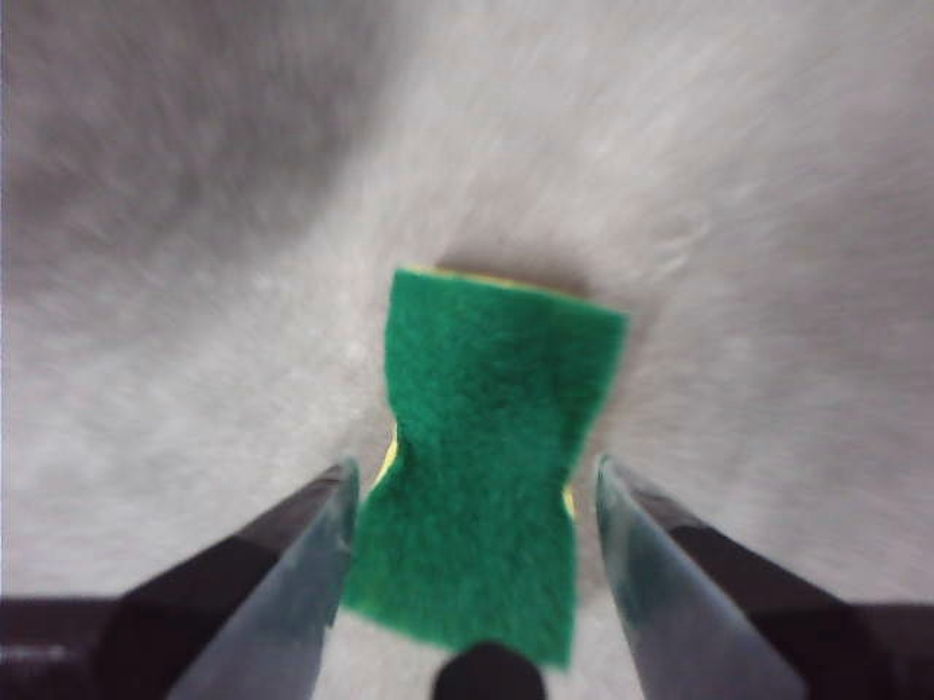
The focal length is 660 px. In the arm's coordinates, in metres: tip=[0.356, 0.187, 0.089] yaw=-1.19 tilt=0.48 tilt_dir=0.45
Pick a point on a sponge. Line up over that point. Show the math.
Sponge: at (501, 368)
Where the gripper would land: (482, 461)
Offset right in the image: about 0.005 m
Offset up in the image: about 0.025 m
Image right, in the arm's axes = (cos(yaw), sin(yaw)) = (cos(-1.19), sin(-1.19)) = (0.372, -0.928)
Image up, in the arm's axes = (-sin(yaw), cos(yaw)) = (0.928, 0.372)
Move = offset right * image right + offset up * image up = 0.005 * (0.372, -0.928) + 0.025 * (0.928, 0.372) = (0.025, 0.005) m
Goal = tip + move = (0.356, 0.187) + (0.025, 0.005) = (0.381, 0.192) m
Distance to move = sqrt(0.025^2 + 0.005^2) = 0.025 m
Lined up before the move (within 0.02 m)? 0.025 >= 0.02, so no
